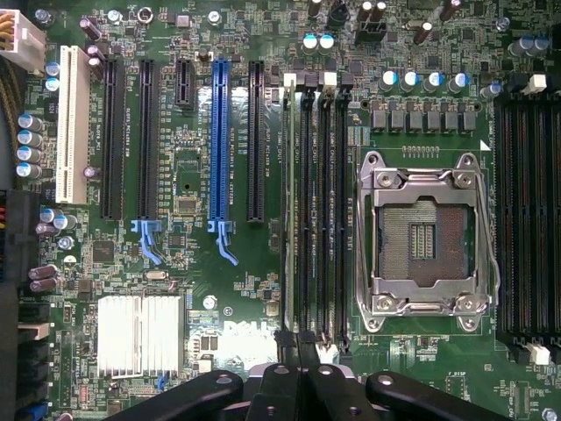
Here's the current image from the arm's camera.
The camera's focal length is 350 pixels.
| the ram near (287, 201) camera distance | 0.196 m |
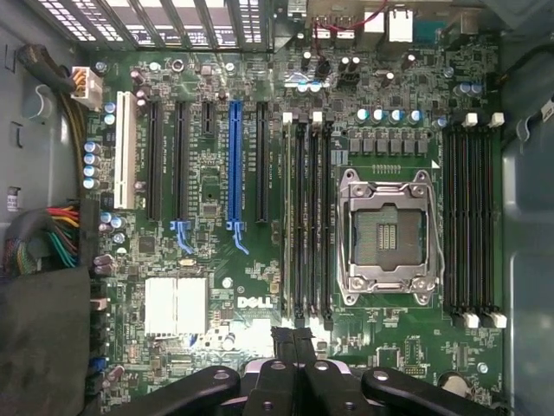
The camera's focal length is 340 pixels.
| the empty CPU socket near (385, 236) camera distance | 0.259 m |
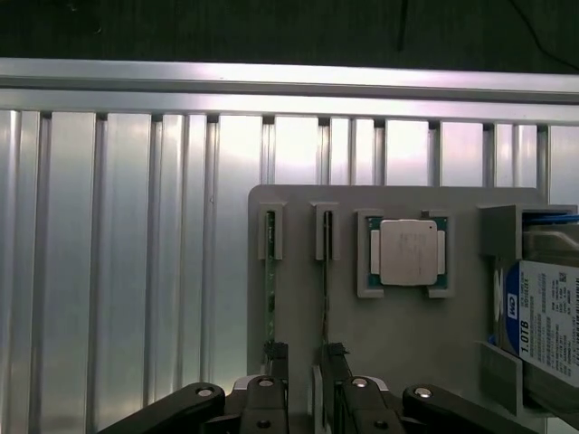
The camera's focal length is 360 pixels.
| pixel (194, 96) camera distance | 0.255 m |
